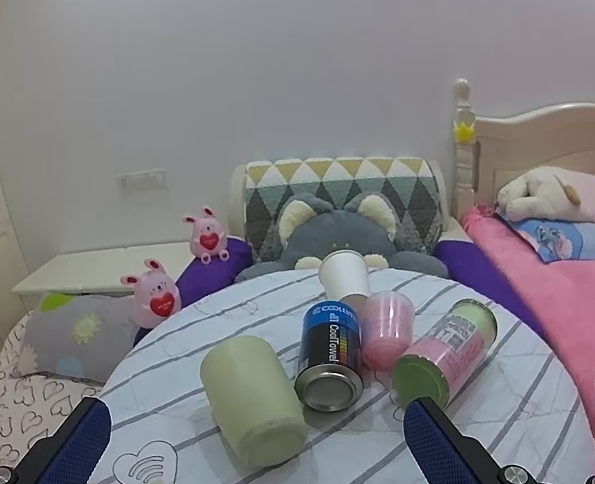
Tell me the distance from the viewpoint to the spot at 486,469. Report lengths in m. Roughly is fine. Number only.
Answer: 0.06
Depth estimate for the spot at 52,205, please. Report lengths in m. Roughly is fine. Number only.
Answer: 1.46
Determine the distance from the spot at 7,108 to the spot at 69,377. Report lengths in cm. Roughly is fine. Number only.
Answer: 139
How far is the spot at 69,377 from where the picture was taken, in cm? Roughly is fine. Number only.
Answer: 93
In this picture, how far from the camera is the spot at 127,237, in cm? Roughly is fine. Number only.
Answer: 150
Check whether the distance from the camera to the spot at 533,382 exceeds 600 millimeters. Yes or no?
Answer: No
